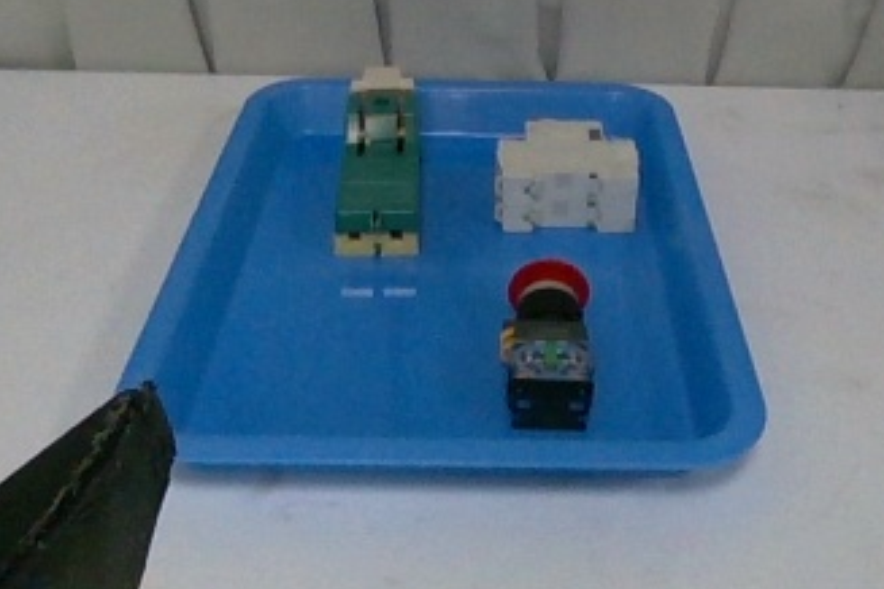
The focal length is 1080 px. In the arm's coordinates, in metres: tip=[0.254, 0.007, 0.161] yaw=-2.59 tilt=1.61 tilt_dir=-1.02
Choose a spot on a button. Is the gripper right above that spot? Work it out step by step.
Button: at (547, 344)
Going straight down, the gripper lands: below the image
Error right in the image ≈ 0.021 m
Error up in the image ≈ 0.291 m
Image right, in the arm's axes = (cos(yaw), sin(yaw)) = (cos(-2.59), sin(-2.59)) = (-0.852, -0.524)
Image up, in the arm's axes = (-sin(yaw), cos(yaw)) = (0.524, -0.852)
Move = error right * image right + error up * image up = 0.021 * (-0.852, -0.524) + 0.291 * (0.524, -0.852) = (0.135, -0.259) m
New position = tip + move = (0.254, 0.007) + (0.135, -0.259) = (0.389, -0.252) m
Distance to move = sqrt(0.135^2 + (-0.259)^2) = 0.292 m
Lined up (within 0.02 m)? 0.292 >= 0.02, so no
